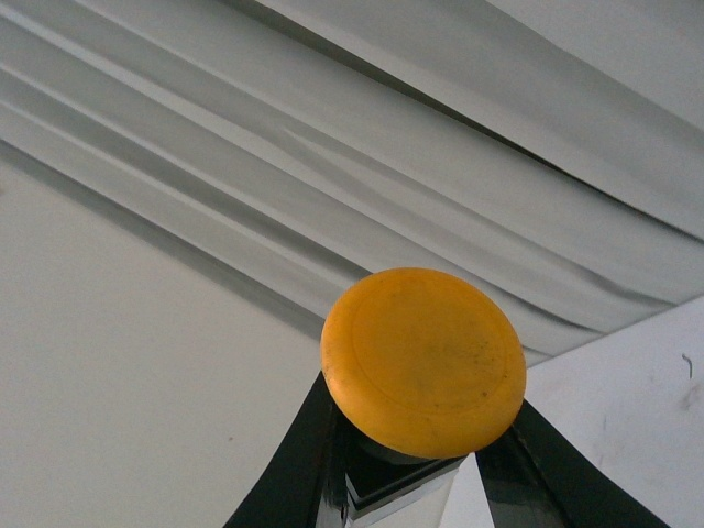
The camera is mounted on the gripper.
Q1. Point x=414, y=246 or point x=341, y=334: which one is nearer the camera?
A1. point x=341, y=334

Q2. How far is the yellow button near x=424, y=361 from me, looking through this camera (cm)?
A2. 7.2

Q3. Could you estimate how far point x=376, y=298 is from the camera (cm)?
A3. 7.8

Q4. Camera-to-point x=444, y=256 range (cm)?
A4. 59.9

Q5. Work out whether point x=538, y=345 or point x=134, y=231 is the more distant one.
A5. point x=134, y=231

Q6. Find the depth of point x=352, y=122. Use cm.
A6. 45.1

